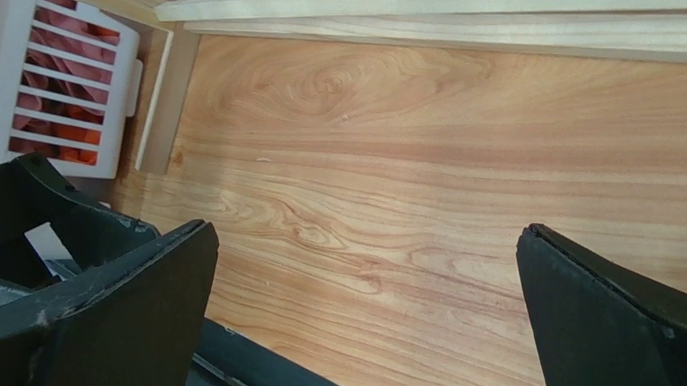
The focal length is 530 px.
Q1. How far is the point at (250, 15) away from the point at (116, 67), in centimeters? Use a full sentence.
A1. The distance from the point at (250, 15) to the point at (116, 67) is 25.3 cm.

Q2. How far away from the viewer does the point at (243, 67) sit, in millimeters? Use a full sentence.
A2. The depth of the point at (243, 67) is 403 mm.

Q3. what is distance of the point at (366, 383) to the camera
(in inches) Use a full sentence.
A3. The point at (366, 383) lies at roughly 10.5 in from the camera.

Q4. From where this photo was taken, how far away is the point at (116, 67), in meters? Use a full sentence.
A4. The point at (116, 67) appears at a camera distance of 0.526 m.

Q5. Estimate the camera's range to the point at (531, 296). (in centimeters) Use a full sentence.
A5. The point at (531, 296) has a depth from the camera of 13.6 cm.

